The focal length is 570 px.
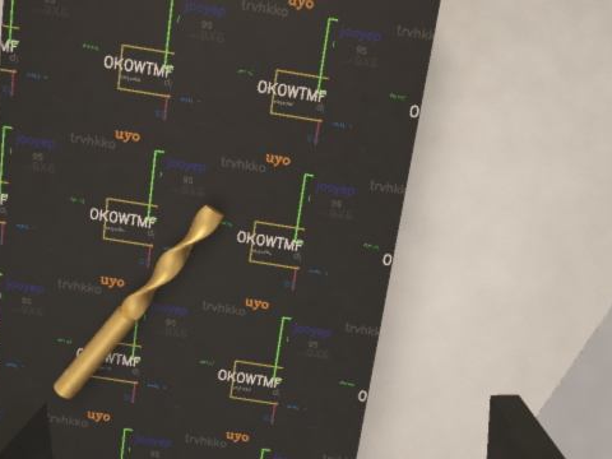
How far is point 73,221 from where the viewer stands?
7.99 inches

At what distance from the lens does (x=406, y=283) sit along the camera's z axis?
0.782 feet

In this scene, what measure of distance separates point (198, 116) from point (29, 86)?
5.8cm

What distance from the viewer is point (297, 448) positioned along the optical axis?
0.706ft

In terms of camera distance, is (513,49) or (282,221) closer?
(282,221)

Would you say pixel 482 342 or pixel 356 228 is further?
pixel 482 342

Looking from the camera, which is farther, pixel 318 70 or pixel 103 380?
pixel 103 380

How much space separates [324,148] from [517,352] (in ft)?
0.408

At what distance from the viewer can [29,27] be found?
7.58 inches

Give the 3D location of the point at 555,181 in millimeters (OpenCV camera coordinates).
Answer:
(101, -19, 230)

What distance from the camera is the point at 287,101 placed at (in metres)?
0.195

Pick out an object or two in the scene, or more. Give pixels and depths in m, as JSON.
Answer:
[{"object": "book", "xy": [135, 184], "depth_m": 0.200}]

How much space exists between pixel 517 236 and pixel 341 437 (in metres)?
0.107

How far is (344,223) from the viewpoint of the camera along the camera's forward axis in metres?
0.201

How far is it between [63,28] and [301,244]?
10.8 cm

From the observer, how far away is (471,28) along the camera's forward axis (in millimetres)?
221

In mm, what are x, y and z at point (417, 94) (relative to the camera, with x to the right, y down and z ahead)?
(38, -46, 193)

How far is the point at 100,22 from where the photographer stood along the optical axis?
19.2 cm
